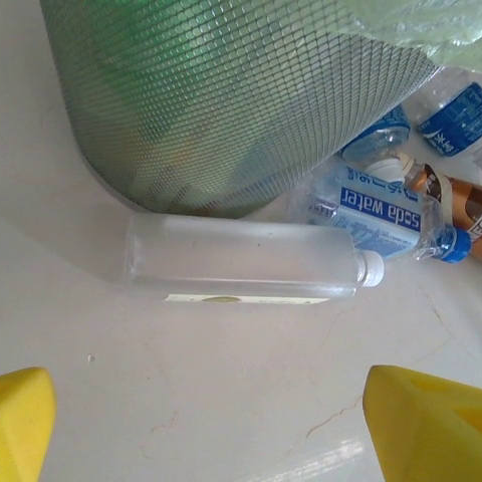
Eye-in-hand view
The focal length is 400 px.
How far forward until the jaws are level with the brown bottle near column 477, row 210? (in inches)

10.3in

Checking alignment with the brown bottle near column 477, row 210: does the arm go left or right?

right

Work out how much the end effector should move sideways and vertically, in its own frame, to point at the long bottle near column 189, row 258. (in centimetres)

1.2cm to the left / 6.4cm down

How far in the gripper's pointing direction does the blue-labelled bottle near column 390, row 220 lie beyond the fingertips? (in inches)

8.8in

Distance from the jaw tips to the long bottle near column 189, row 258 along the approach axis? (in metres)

0.183m

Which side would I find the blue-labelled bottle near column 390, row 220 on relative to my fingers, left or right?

right

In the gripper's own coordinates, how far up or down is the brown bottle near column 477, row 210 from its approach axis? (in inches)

2.2in down

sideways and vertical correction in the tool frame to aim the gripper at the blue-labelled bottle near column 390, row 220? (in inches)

5.8in to the right / 2.0in down

